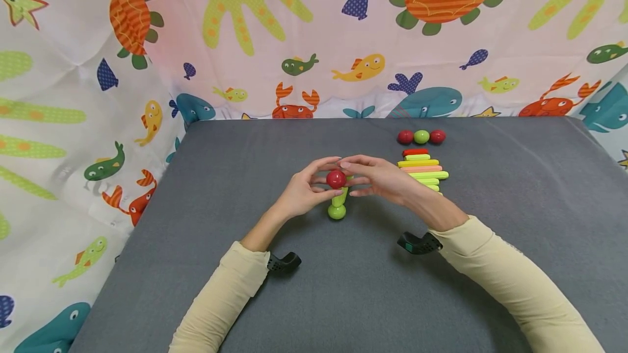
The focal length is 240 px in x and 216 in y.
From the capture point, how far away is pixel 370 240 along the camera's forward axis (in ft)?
1.438

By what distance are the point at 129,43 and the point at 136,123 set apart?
0.513ft

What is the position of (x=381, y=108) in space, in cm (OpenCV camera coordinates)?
(17.7, -19.4, 61.4)

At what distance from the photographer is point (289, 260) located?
1.254 feet

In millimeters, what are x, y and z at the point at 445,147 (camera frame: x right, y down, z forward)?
(310, -76, 554)

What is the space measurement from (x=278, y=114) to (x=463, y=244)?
1.757 feet

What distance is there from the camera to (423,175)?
494mm

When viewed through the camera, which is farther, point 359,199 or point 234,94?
point 234,94

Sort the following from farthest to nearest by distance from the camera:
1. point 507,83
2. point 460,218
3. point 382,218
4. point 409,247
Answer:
point 507,83
point 382,218
point 409,247
point 460,218

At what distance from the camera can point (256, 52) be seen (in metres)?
0.515

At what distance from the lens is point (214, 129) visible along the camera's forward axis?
0.662m

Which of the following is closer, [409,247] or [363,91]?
[409,247]

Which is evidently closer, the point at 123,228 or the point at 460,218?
the point at 460,218

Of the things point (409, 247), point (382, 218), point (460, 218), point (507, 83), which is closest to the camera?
point (460, 218)

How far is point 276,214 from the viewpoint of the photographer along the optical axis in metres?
0.377

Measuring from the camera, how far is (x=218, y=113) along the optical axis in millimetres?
668

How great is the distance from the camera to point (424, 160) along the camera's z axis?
52.1cm

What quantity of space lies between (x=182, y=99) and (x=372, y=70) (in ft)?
1.643

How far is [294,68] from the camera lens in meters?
0.539

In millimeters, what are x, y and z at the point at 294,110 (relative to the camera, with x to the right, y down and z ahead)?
(-50, -199, 639)

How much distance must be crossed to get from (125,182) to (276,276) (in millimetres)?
357

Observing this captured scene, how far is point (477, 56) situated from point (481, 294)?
496 mm

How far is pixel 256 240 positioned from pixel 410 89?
0.504 m
